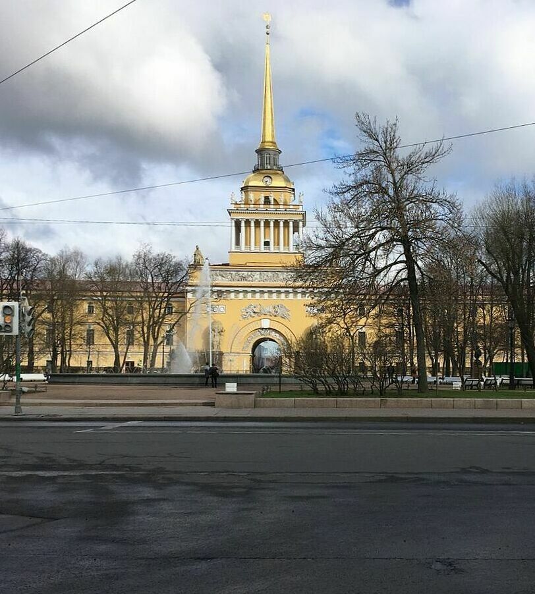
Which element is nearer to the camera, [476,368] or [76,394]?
[76,394]

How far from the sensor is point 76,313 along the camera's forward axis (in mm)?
69250

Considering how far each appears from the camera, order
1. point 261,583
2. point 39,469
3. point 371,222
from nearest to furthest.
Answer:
point 261,583 → point 39,469 → point 371,222

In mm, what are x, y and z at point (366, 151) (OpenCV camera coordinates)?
(4118, -6034, 28016)

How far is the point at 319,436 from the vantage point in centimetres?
1514

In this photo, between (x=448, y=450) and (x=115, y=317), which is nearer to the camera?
(x=448, y=450)

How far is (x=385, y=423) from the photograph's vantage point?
19.4 metres

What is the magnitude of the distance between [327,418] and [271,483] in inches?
429

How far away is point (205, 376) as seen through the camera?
43344 millimetres

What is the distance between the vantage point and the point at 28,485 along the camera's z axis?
926 cm

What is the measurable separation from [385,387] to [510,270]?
1715cm

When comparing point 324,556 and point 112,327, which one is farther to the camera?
point 112,327

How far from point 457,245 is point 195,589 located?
23.6m

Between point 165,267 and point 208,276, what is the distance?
15.2 ft

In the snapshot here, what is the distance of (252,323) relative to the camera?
77.9 metres

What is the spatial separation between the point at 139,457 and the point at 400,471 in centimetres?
453

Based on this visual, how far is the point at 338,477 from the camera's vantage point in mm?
9922

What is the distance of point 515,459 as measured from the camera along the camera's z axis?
11.6 metres

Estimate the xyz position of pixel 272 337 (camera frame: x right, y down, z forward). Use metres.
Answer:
(0.58, 4.74, 78.94)

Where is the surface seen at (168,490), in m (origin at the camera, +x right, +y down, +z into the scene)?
(-1.31, 2.56, 8.95)

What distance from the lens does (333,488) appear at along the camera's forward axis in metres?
9.03

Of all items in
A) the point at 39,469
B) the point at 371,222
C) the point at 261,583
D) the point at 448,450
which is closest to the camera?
the point at 261,583

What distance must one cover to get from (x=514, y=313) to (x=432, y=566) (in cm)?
3603
